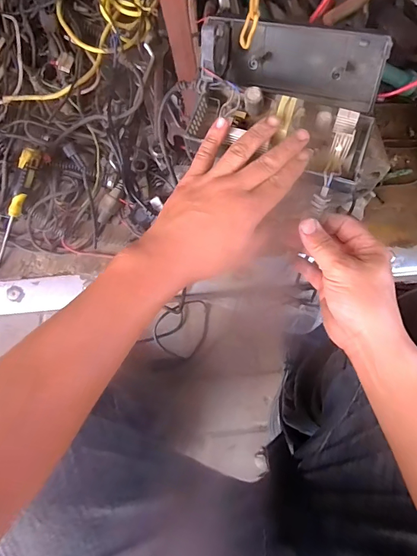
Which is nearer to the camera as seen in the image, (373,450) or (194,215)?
(194,215)

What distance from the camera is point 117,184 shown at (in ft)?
1.695

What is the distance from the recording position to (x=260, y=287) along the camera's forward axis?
520 mm

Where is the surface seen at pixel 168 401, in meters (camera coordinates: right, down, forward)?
(-0.075, 0.230, 0.804)

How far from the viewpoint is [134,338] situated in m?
0.304

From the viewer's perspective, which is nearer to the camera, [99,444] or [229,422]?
[99,444]

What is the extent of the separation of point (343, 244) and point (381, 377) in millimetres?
114

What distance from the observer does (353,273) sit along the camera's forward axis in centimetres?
31.2

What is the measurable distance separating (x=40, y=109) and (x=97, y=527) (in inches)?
19.85

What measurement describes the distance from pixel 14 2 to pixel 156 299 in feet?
1.807

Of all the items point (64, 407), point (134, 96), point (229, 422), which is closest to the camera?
point (64, 407)

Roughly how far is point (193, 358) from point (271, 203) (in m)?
0.557

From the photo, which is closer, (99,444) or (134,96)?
(99,444)

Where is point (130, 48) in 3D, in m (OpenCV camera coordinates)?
(-0.109, -0.326, 0.499)

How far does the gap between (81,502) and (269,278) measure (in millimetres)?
303

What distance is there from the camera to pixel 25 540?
13.41 inches

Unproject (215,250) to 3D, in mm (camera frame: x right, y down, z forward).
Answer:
(6, -25, 305)

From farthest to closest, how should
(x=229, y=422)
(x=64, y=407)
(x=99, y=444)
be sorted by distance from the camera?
(x=229, y=422)
(x=99, y=444)
(x=64, y=407)

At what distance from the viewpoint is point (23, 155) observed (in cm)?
49.5

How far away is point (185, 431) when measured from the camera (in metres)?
0.799

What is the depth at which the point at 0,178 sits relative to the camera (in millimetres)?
530

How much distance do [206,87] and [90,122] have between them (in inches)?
9.35

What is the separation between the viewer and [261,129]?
312 millimetres
